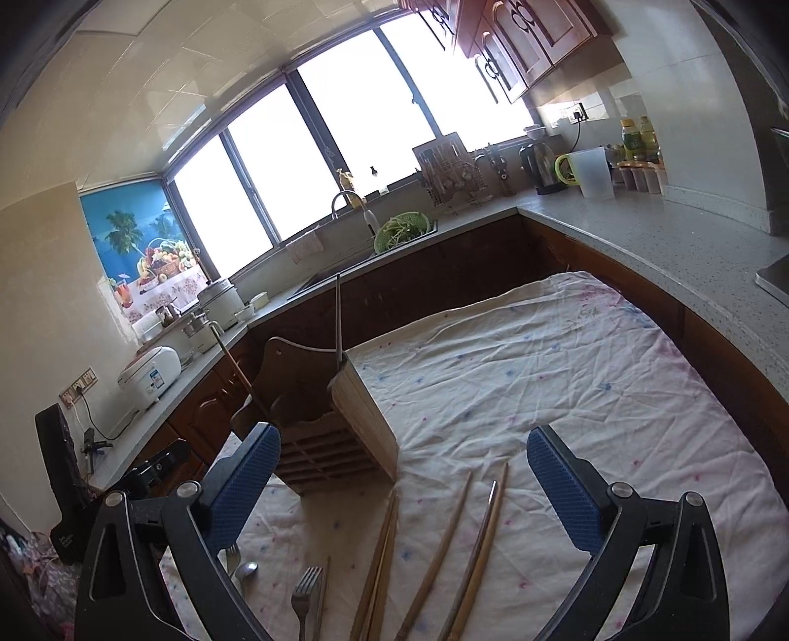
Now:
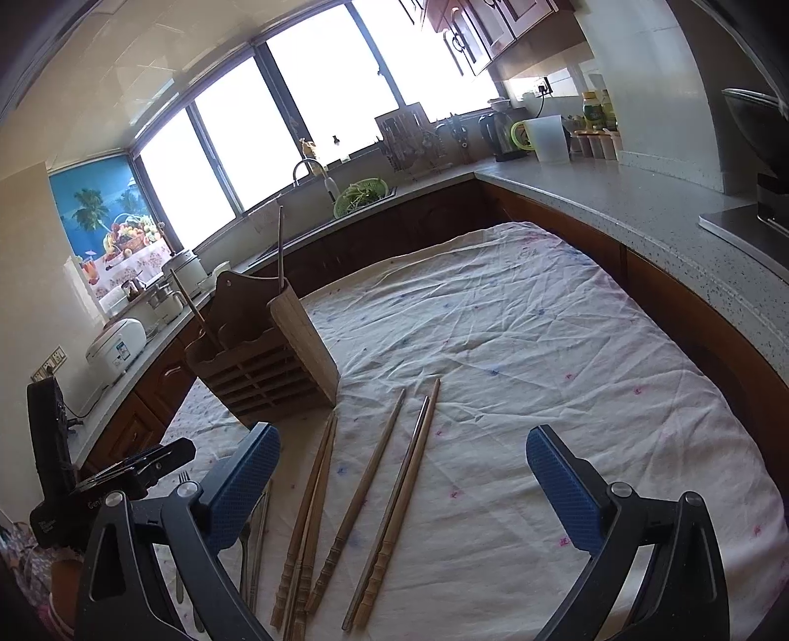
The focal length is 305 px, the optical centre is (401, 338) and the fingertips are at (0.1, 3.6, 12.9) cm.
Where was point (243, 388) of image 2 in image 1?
[298, 462]
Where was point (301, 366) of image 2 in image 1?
[362, 448]
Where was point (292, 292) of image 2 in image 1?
[351, 366]
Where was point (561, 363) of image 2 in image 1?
[628, 448]
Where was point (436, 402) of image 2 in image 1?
[504, 488]
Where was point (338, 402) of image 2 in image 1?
[398, 478]
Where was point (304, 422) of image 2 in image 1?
[362, 497]
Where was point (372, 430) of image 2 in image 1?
[438, 515]
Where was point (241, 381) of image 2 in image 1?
[295, 455]
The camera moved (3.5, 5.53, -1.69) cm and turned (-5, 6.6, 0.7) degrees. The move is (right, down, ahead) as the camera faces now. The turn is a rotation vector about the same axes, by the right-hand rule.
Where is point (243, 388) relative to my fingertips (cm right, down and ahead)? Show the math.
Same point in image 1: (298, 462)
Lens distortion: too large to triangulate
Depth ~ 32.2 cm
Right of the camera ~ -18.6 cm
Down from the camera ~ 5.9 cm
From the fingertips = (right, down, depth) - fingertips = (-18.6, 5.9, 32.2) - (0.1, 3.6, 12.9) = (-18.7, 2.3, 19.3) cm
Would the fingertips close on that exact spot? no
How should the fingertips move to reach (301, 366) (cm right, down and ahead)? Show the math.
Same point in image 1: (362, 448)
Lens distortion: too large to triangulate
Depth ~ 30.6 cm
Right of the camera ~ -10.5 cm
Down from the camera ~ 2.9 cm
From the fingertips = (right, down, depth) - fingertips = (-10.5, 2.9, 30.6) - (0.1, 3.6, 12.9) = (-10.6, -0.7, 17.7) cm
Would the fingertips close on that exact spot? no
